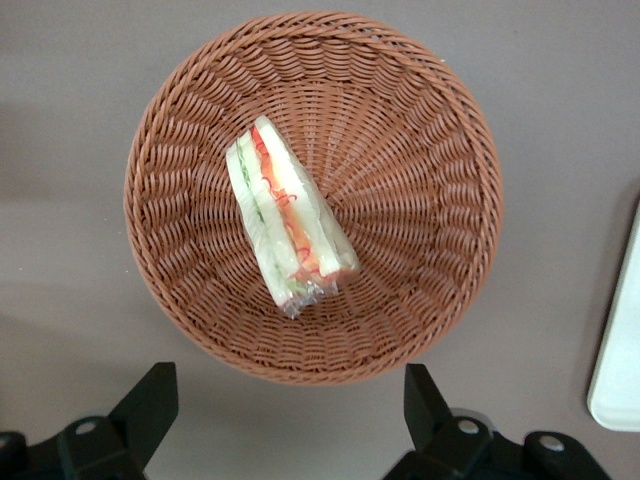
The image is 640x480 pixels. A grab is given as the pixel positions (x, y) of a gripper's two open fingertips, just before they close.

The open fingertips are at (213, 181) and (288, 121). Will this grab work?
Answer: No

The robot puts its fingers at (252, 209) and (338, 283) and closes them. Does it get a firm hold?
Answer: No

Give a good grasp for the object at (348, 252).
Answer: [[251, 276], [344, 216]]

